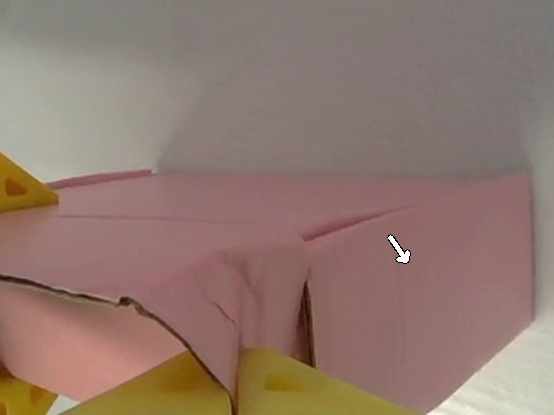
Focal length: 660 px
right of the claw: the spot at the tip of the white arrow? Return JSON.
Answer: {"value": true}
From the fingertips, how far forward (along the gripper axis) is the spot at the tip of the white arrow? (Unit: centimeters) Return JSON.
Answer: {"value_cm": 3.5}
